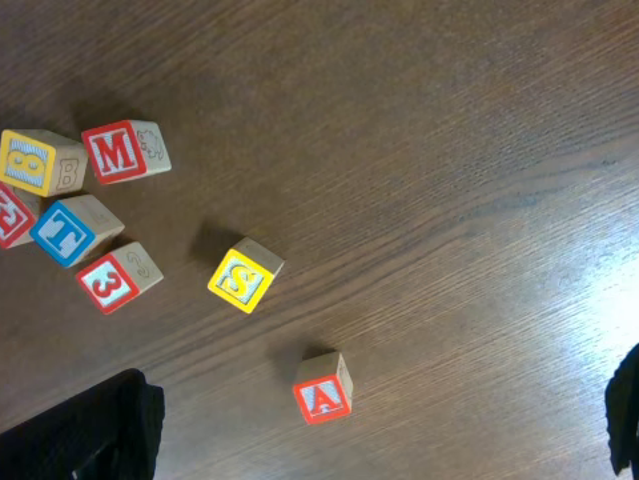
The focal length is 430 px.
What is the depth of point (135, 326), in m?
0.299
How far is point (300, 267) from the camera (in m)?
0.286
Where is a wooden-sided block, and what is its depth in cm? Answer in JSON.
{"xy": [124, 144], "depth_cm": 24.0}
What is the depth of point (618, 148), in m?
0.263
